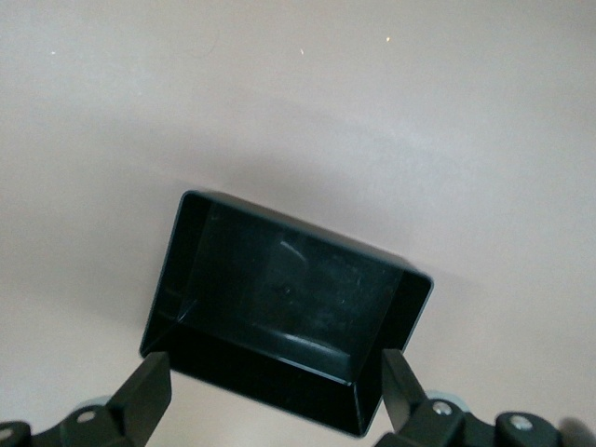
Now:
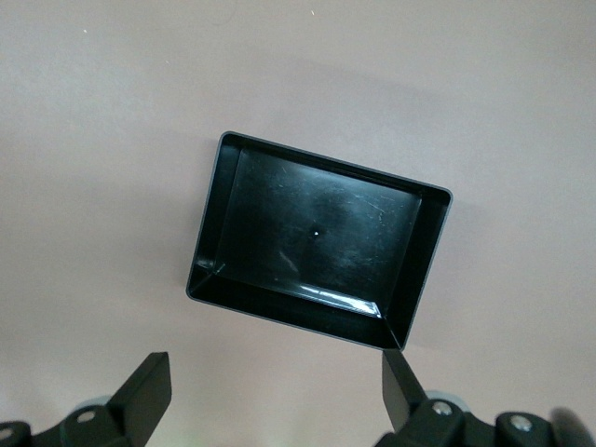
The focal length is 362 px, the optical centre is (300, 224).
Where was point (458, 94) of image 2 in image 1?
[457, 157]
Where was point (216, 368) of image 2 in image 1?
[176, 415]
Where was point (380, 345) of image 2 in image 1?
[340, 430]
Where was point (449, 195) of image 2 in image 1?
[430, 280]
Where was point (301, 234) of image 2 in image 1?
[272, 290]
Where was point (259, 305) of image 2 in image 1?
[217, 370]
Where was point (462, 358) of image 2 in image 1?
hidden
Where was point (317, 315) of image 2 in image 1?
[279, 382]
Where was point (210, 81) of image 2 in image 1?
[185, 119]
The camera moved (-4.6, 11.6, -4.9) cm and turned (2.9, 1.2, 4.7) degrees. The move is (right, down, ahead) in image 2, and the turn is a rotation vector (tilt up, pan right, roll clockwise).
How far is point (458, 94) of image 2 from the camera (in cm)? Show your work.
In image 1: (457, 157)
Lens distortion: small
Without the rotation = (457, 157) rotated by (-2.9, -1.2, -4.7) degrees = (442, 164)
Shift in y = 164 - 94 = 70 px
Pixels from centre = 164 - 224 = -60 px
Depth = (focal length * move down - pixels from centre * move ahead) / shift = (362 * 11.6 - (-60) * (-4.9)) / 70 = (4199.2 - 294) / 70 = 3905.2 / 70 = 55.8 cm
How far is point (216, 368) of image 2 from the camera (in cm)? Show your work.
In image 1: (176, 415)
Lens distortion: small
Without the rotation = (176, 415) rotated by (-2.9, -1.2, -4.7) degrees = (181, 451)
Shift in y = 451 - 368 = 83 px
Pixels from centre = 451 - 224 = 227 px
Depth = (focal length * move down - pixels from centre * move ahead) / shift = (362 * 11.6 - 227 * (-4.9)) / 83 = (4199.2 - (-1112.3)) / 83 = 5311.5 / 83 = 64.0 cm
